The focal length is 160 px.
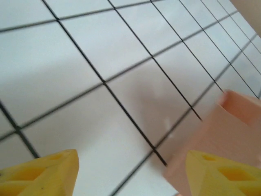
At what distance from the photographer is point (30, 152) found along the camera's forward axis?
13.7 cm

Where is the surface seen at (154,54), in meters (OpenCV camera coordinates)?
(0.040, -0.071, 0.259)

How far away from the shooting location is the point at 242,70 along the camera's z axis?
14.98 inches

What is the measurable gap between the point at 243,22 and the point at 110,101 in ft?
1.88

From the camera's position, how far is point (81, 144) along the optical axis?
158 millimetres

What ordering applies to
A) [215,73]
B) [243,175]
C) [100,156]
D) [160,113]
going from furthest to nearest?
[215,73] → [160,113] → [100,156] → [243,175]

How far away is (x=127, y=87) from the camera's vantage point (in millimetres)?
210

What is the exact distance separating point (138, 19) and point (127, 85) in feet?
0.45

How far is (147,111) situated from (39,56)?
0.14 m

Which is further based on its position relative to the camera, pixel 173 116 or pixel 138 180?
pixel 173 116

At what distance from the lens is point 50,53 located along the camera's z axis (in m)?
0.18

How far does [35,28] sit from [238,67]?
0.41m

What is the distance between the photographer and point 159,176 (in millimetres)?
182

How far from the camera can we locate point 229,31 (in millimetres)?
437

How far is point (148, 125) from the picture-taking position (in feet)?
0.66

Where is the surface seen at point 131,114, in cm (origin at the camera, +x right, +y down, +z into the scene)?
(0.2, 1.9, 19.7)

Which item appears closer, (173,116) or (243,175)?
(243,175)
